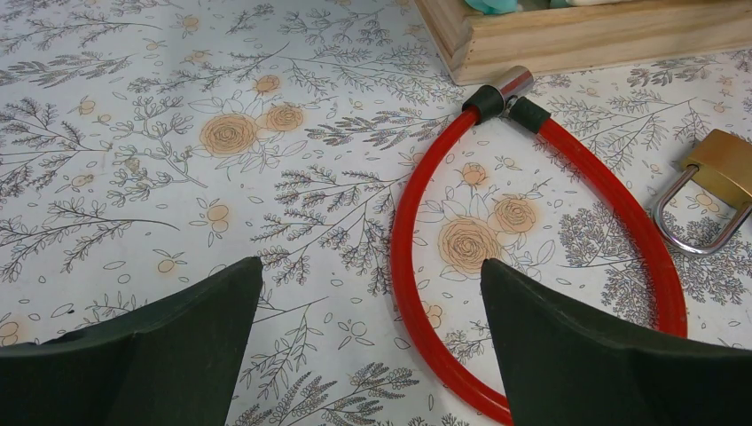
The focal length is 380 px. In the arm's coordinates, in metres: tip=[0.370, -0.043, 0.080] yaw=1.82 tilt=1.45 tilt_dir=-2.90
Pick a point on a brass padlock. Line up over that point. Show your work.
Brass padlock: at (716, 164)
Going straight down, the gripper lands at: (366, 321)
Error right in the image ≈ 0.241 m
Error up in the image ≈ 0.109 m
Image right, in the arm's axes = (cos(yaw), sin(yaw)) = (cos(1.82), sin(1.82)) = (-0.247, 0.969)
Image up, in the arm's axes = (-sin(yaw), cos(yaw)) = (-0.969, -0.247)
Move = error right × image right + error up × image up = 0.241 × (-0.247, 0.969) + 0.109 × (-0.969, -0.247) = (-0.165, 0.207) m
Goal = tip + move = (0.370, -0.043) + (-0.165, 0.207) = (0.205, 0.164) m
Length of the move = √((-0.165)² + 0.207²) = 0.265 m
Lined up before the move (within 0.02 m)? 0.265 ≥ 0.02, so no
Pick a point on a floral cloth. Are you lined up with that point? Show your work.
Floral cloth: at (220, 126)
Going straight down, the gripper lands at: (366, 321)
Error right in the image ≈ -0.107 m
Error up in the image ≈ 0.138 m
Image right, in the arm's axes = (cos(yaw), sin(yaw)) = (cos(1.82), sin(1.82)) = (-0.247, 0.969)
Image up, in the arm's axes = (-sin(yaw), cos(yaw)) = (-0.969, -0.247)
Move = error right × image right + error up × image up = -0.107 × (-0.247, 0.969) + 0.138 × (-0.969, -0.247) = (-0.107, -0.138) m
Goal = tip + move = (0.370, -0.043) + (-0.107, -0.138) = (0.263, -0.181) m
Length of the move = √((-0.107)² + (-0.138)²) = 0.175 m
Lined up (within 0.02 m)? 0.175 ≥ 0.02, so no
